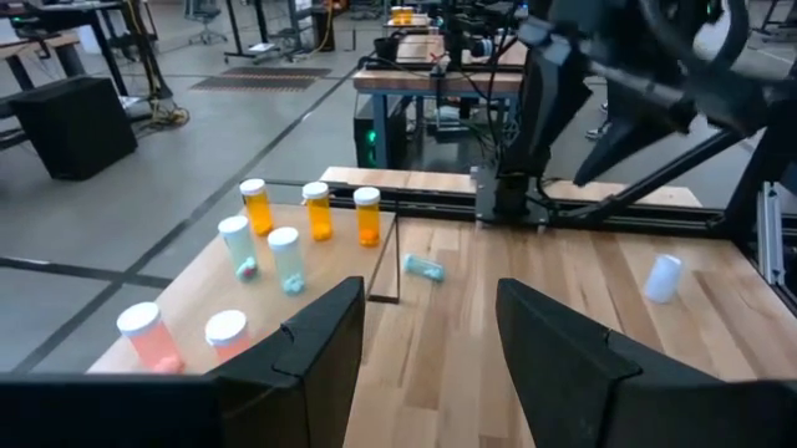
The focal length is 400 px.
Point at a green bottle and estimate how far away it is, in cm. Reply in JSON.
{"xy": [424, 266], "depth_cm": 61.4}
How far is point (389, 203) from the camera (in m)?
0.77
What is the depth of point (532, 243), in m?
0.67
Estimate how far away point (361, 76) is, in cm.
171.2
